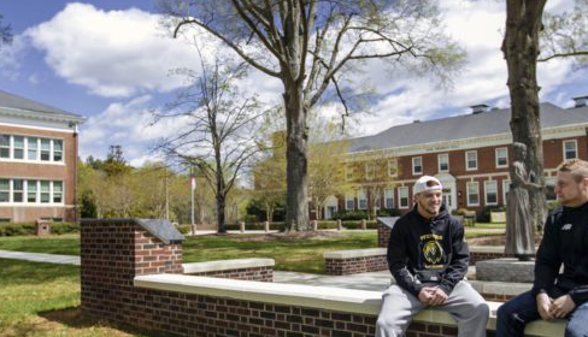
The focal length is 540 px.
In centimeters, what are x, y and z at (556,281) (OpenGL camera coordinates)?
(171, -74, -358)

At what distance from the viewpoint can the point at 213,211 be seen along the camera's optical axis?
58462 mm

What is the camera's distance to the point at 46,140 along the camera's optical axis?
3821cm

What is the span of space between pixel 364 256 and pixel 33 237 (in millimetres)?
23312

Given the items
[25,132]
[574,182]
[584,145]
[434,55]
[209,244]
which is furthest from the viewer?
[584,145]

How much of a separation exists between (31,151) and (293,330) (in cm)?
3802

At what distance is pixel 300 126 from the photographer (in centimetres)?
1971

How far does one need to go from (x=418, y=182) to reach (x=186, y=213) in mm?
56870

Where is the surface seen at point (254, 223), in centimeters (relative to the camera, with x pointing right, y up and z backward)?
(-400, -557, -5424)

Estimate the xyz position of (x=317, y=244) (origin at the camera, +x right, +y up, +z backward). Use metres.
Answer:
(0.71, -2.36, -16.51)

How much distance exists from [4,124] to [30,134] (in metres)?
1.78

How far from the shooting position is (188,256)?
518 inches

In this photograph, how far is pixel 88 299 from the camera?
6.50 m

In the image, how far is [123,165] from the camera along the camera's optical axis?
61.7 metres

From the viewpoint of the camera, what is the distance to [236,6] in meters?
18.4

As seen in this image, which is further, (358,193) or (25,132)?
(358,193)

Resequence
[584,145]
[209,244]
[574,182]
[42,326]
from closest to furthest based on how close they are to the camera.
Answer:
[574,182]
[42,326]
[209,244]
[584,145]

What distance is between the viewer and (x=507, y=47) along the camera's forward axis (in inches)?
484

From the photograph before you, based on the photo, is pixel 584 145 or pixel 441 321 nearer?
pixel 441 321

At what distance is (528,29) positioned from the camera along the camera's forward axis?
12.0 meters

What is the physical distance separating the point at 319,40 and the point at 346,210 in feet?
118

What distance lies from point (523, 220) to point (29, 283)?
8152 millimetres
